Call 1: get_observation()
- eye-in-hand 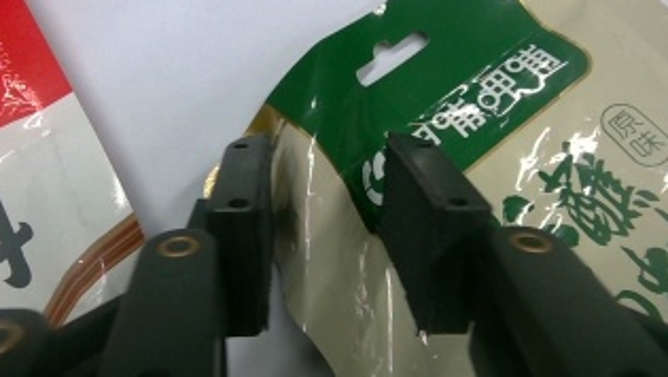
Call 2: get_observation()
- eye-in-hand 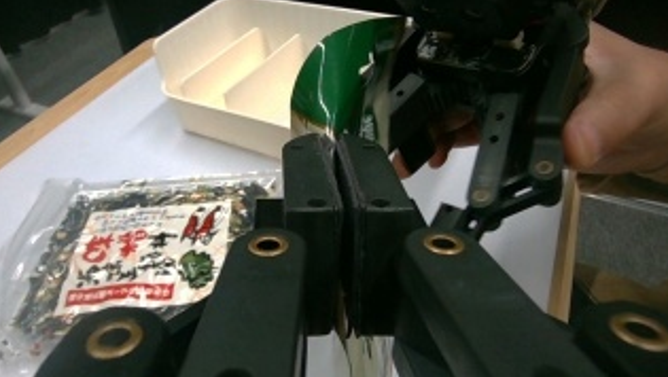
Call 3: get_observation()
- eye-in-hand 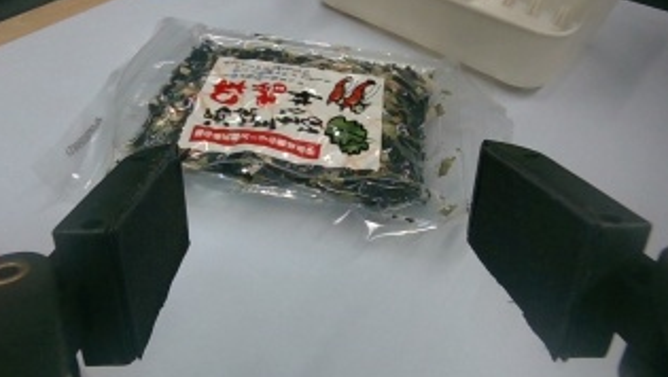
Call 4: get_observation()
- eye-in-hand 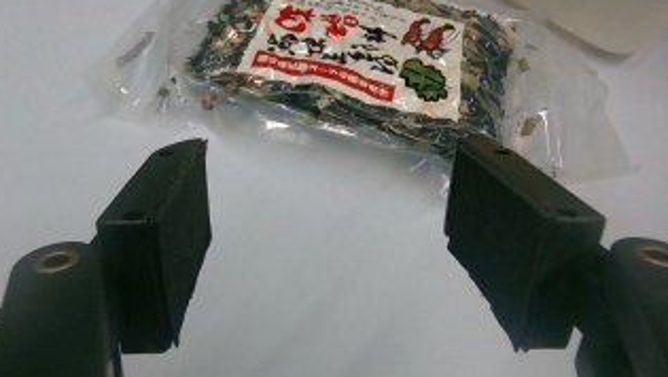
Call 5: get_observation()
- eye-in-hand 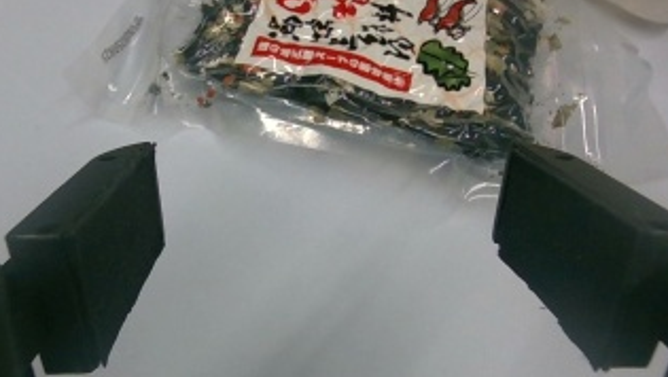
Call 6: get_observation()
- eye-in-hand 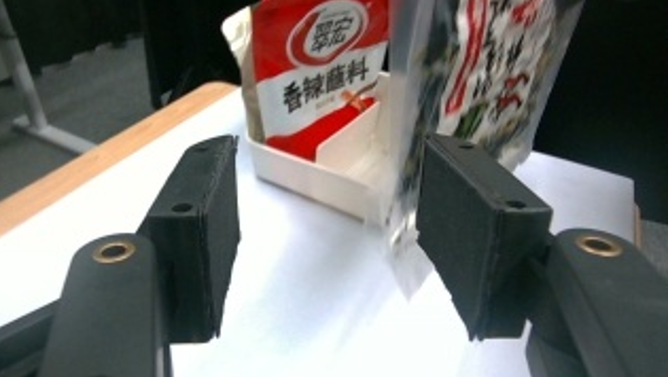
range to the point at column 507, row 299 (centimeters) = 8.3
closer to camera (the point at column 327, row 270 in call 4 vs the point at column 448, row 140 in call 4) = point at column 327, row 270 in call 4
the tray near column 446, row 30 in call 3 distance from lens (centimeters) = 35.2
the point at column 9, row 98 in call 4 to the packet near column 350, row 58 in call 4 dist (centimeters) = 18.1
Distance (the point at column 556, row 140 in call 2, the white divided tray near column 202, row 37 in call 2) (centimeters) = 39.9
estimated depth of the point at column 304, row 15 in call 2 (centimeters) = 47.1
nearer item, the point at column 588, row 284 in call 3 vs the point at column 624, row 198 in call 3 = point at column 588, row 284 in call 3
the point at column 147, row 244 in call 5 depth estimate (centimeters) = 9.4
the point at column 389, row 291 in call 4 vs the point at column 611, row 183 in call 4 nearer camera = point at column 389, row 291 in call 4
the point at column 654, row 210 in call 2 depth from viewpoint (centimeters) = 130.1
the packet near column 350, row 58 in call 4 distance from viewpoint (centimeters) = 25.8
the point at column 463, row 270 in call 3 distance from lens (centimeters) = 24.2
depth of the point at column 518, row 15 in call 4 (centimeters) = 32.7
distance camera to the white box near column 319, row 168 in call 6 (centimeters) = 42.3
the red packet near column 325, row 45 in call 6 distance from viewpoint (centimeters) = 42.8
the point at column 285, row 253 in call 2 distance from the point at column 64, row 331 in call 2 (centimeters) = 28.3
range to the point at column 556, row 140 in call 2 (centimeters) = 16.6
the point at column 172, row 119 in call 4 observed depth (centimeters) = 23.0
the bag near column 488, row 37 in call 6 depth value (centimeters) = 22.2
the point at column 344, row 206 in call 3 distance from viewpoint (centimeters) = 24.4
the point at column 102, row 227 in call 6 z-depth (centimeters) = 41.0
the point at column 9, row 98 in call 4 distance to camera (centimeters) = 22.4
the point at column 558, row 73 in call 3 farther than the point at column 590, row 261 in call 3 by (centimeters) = 30.1
